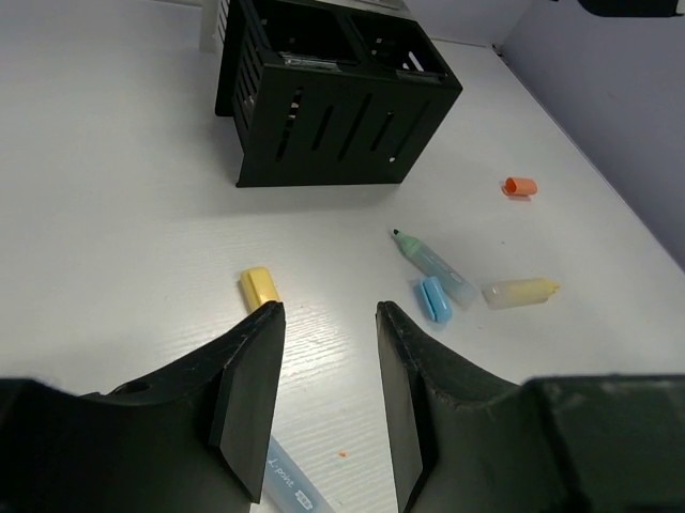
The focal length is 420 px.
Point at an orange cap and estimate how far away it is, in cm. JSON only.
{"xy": [515, 186], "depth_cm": 53.1}
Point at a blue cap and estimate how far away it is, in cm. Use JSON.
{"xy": [436, 304], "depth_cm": 37.6}
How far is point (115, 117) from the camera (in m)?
0.383
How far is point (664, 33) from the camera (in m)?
0.626
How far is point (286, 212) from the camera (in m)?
0.392
